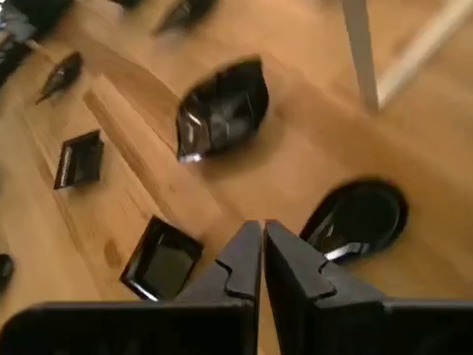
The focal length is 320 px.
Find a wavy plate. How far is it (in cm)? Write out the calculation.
Location: (222, 106)
Endpoints: (176, 132), (266, 90)
Apparent size = sqrt((266 - 176)^2 + (132 - 90)^2) = 99 px
Real size: about 8.8 cm
Depth = focal length * real size / apparent size = 320 * 8.8 / 99 = 28.4 cm
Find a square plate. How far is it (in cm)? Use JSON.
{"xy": [164, 258], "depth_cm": 26.7}
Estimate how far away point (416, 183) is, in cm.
20.9
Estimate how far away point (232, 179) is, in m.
0.274
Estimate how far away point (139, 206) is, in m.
0.310
